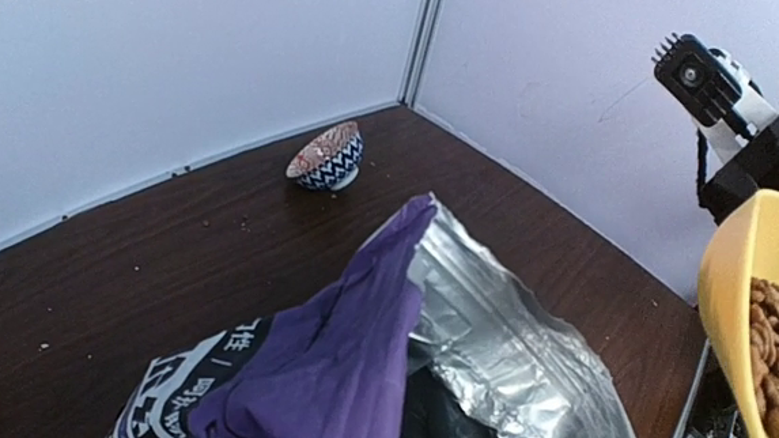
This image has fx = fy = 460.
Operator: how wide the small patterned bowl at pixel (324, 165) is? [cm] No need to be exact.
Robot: 10 cm
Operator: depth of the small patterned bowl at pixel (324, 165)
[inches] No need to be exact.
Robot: 22 in
